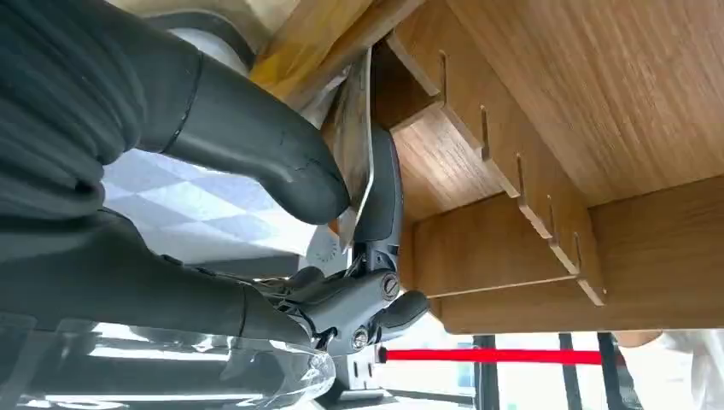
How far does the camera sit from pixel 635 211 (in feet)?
0.62

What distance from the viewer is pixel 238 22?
189mm

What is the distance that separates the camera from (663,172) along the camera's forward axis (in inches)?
6.90

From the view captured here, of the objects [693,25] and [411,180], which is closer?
[693,25]

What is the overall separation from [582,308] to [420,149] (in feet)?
0.39

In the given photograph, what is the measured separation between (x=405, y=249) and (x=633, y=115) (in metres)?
0.14

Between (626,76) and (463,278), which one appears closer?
(626,76)

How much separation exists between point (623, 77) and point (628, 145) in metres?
0.04

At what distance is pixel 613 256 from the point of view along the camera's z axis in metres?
0.19

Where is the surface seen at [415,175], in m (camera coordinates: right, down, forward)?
(0.030, -0.019, 0.213)

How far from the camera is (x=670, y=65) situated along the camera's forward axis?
0.448ft

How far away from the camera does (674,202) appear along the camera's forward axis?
180mm

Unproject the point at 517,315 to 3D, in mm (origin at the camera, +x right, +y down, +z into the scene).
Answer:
(89, 62, 212)

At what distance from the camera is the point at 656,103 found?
0.15 meters

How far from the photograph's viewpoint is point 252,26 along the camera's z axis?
0.19m

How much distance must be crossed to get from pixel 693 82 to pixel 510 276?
0.367 feet

